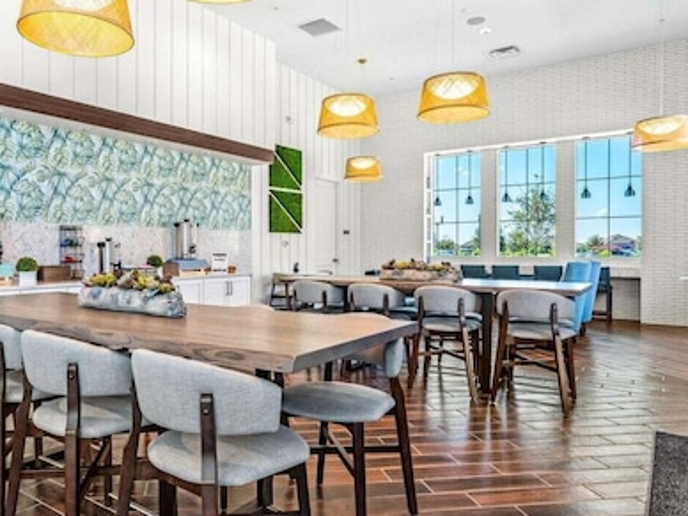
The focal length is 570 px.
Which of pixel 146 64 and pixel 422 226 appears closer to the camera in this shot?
pixel 146 64

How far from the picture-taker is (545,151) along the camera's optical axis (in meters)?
10.7

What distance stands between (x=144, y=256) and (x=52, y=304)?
381cm

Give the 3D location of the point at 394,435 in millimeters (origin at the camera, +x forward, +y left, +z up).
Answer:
(3734, -311, -1143)

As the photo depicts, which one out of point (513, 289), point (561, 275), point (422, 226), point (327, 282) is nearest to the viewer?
point (513, 289)

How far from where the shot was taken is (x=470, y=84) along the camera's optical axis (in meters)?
5.04

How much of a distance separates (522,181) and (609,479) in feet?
27.2

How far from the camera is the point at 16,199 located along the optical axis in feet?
17.4

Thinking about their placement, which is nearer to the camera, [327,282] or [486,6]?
[327,282]

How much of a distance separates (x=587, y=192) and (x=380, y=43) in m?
4.37

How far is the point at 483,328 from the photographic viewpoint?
16.4 feet

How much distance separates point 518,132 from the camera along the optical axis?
1078 centimetres

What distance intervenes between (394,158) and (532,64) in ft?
9.61

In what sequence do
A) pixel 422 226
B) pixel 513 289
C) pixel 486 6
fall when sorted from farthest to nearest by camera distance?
pixel 422 226
pixel 486 6
pixel 513 289

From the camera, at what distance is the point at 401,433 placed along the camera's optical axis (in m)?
2.55

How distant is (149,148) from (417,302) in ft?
13.0

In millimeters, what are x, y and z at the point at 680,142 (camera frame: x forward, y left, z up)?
(7234, -3823, 1321)

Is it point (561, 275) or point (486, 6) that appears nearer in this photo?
point (486, 6)

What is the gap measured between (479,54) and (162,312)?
836 cm

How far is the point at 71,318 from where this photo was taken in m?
2.46

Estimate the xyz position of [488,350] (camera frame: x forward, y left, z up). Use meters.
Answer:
(4.91, -1.17, -0.77)

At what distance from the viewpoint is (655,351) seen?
7.19 meters

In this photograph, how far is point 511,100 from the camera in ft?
35.5
